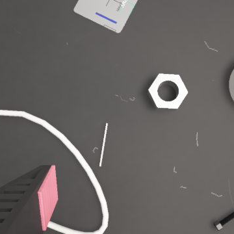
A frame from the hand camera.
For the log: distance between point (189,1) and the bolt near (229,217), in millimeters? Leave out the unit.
218
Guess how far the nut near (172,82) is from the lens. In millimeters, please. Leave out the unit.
256
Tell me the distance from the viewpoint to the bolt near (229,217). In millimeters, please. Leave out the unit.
245
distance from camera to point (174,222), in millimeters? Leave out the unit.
254
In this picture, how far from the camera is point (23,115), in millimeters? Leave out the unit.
269
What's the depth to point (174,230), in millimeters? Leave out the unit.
253
